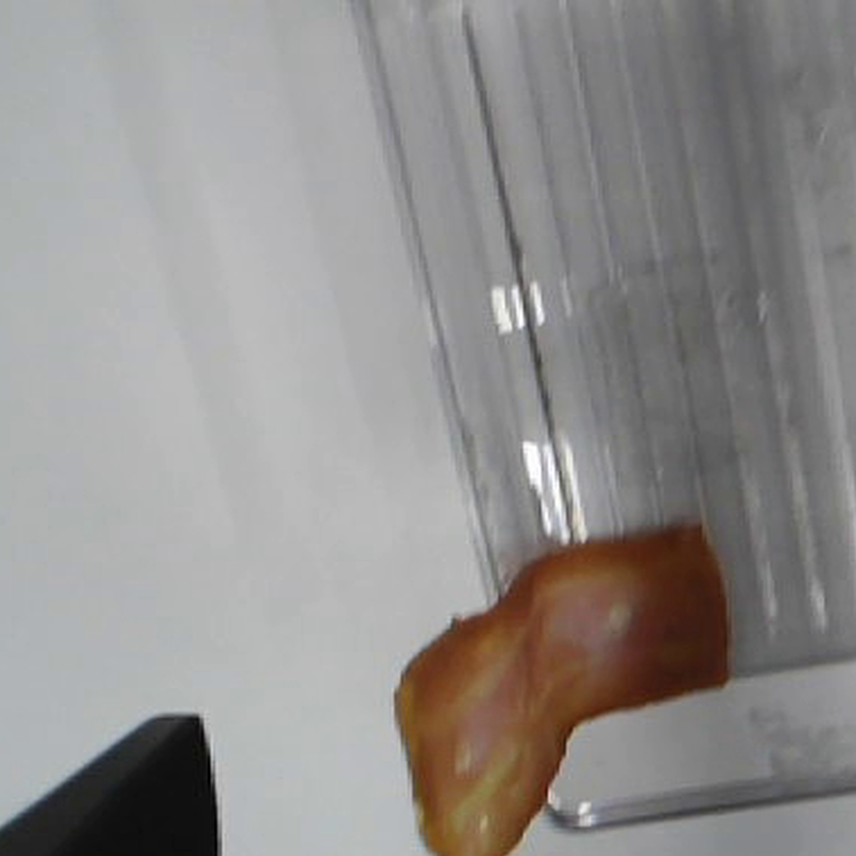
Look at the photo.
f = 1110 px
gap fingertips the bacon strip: 15cm
